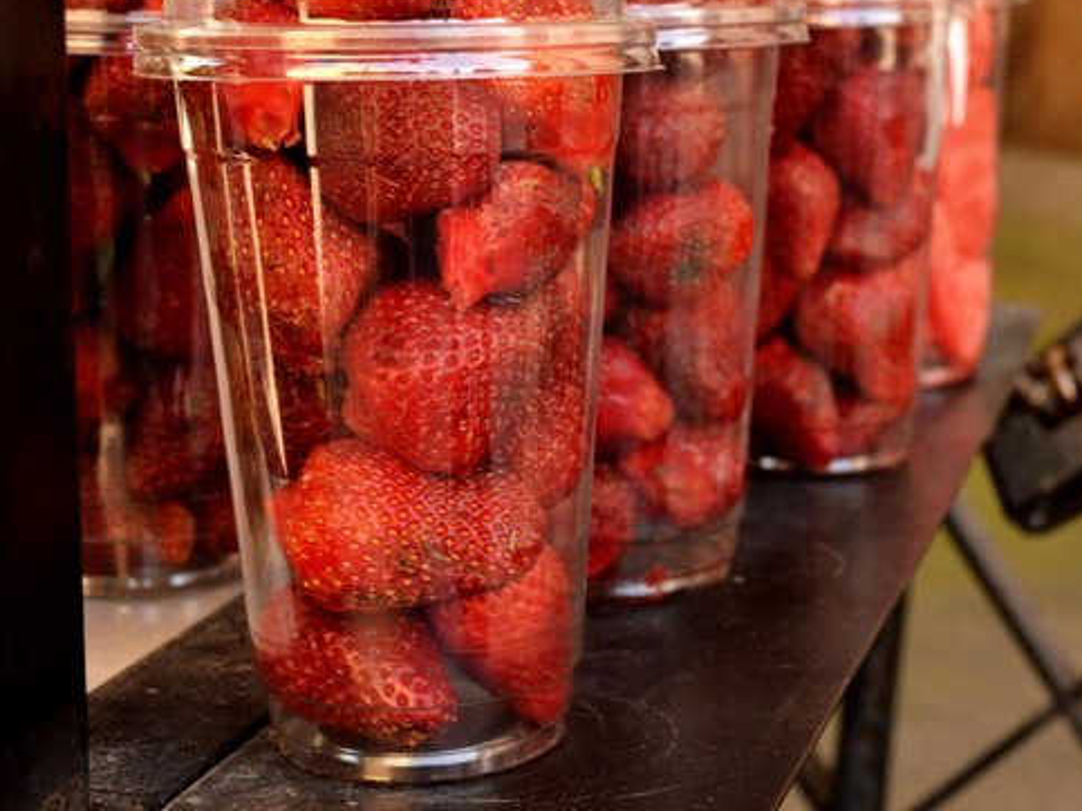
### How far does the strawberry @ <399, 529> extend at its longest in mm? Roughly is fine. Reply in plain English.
It's about 53 millimetres long.

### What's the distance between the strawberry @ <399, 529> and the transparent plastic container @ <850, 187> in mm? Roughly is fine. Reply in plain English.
Estimated: 221 millimetres.

